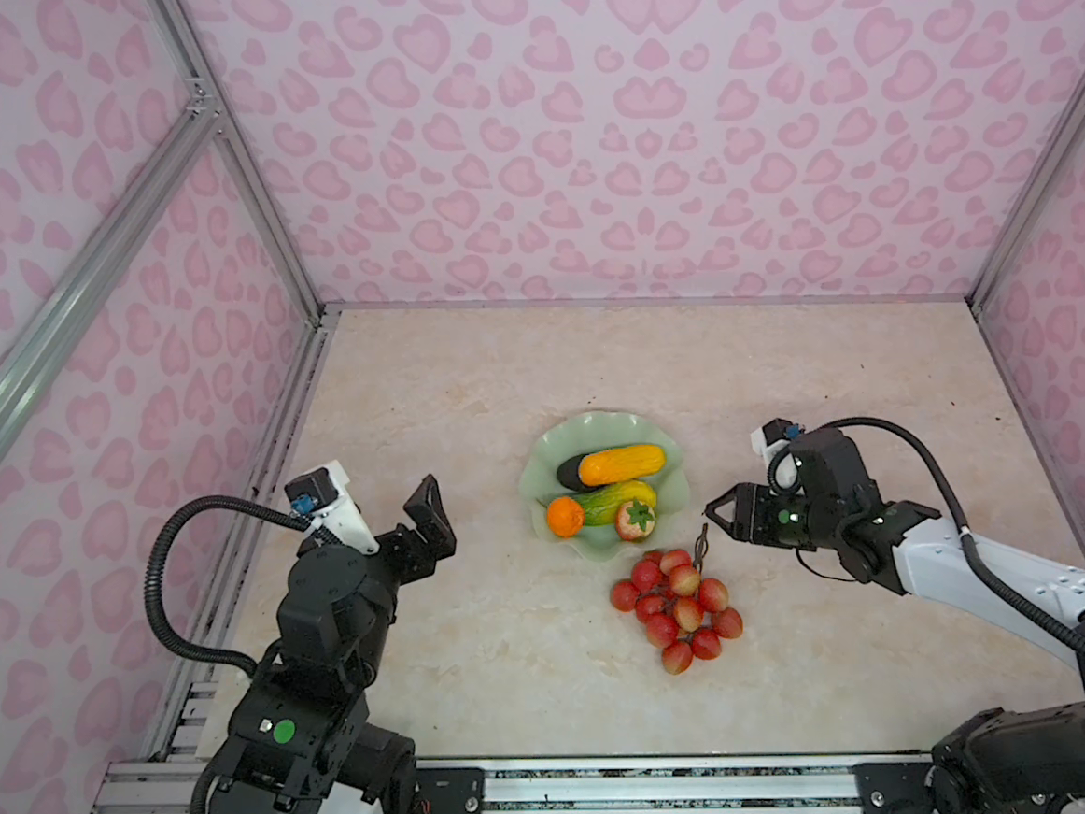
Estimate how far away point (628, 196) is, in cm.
110.7
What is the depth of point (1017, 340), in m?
1.178
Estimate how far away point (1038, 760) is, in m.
0.562
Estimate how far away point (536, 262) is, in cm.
120.6
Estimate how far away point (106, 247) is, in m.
0.745
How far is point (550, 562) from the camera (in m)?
0.929
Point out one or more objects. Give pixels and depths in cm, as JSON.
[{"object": "left diagonal aluminium frame bar", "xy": [198, 121], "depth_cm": 90.4}]
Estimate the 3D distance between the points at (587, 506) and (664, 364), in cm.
31.5
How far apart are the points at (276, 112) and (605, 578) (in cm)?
79.2
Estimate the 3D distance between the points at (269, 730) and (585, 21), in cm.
84.7
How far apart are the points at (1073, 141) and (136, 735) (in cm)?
145.2
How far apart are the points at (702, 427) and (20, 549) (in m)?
0.818
